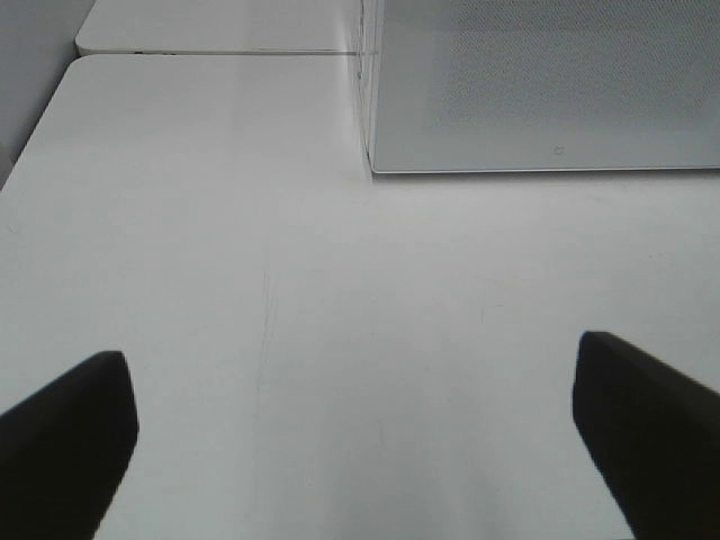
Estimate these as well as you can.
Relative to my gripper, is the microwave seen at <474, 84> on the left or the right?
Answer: Hmm, right.
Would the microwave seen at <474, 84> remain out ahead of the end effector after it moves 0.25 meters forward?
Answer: Yep.
